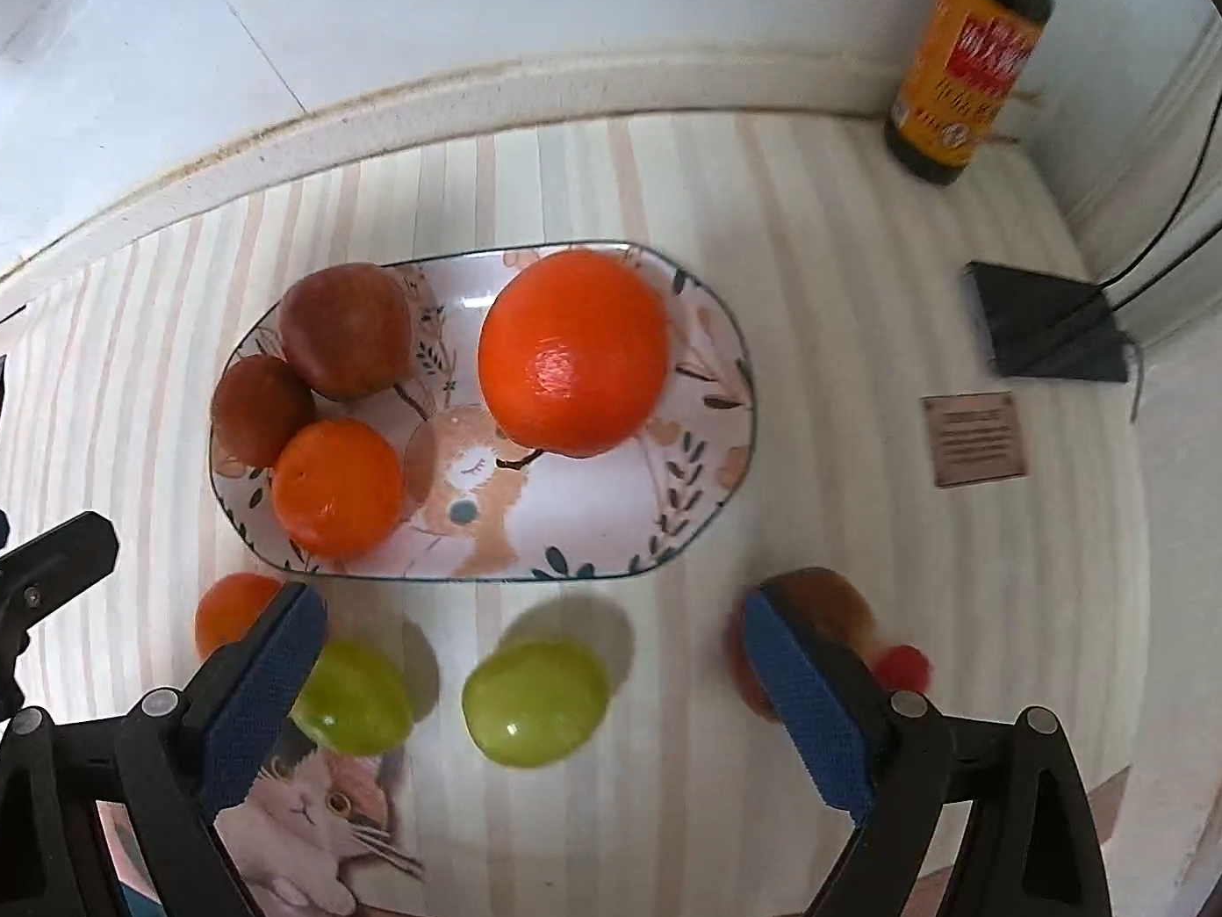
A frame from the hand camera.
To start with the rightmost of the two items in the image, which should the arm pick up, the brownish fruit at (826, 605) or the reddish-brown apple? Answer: The brownish fruit
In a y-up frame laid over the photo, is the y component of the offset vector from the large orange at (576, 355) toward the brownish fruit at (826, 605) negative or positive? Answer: Negative
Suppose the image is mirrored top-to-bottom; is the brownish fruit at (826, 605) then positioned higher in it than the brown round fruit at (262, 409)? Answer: Yes
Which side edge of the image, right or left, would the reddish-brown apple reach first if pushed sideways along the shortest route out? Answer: Left
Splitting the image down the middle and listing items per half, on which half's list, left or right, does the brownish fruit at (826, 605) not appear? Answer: Left
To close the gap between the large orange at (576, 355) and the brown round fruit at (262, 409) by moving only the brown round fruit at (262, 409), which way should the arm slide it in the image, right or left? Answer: Right
